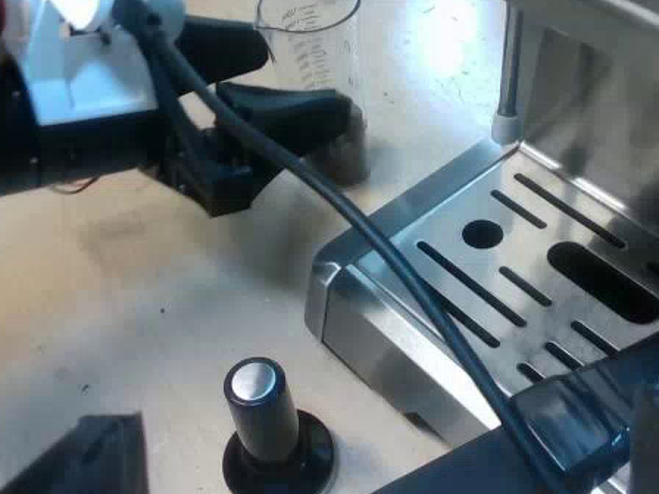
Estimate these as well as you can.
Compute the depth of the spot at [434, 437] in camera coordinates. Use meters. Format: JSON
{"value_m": 0.404}
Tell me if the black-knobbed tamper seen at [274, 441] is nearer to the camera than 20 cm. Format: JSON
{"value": false}
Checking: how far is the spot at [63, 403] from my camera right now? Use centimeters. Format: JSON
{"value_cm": 44.4}
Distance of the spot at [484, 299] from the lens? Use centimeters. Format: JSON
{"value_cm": 38.5}
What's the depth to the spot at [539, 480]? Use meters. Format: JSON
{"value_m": 0.217}
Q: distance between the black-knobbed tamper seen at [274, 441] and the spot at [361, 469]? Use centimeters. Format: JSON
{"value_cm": 5.2}
